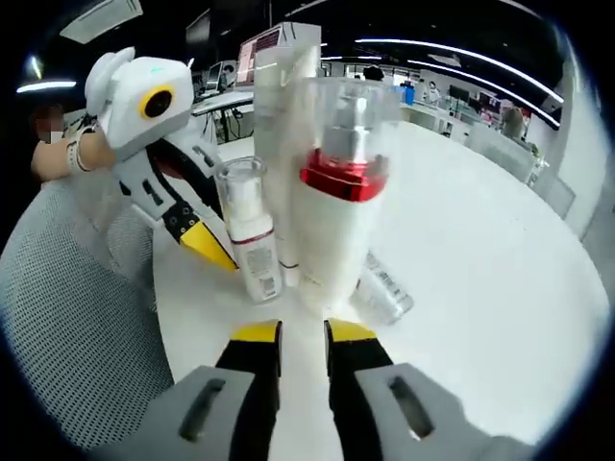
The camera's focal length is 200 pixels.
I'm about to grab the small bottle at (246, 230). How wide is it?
2.8 cm
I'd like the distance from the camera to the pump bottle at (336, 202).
8.5 cm
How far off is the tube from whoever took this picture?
8.9 cm
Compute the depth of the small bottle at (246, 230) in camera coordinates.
11.4 cm
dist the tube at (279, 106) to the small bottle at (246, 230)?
7.2 cm
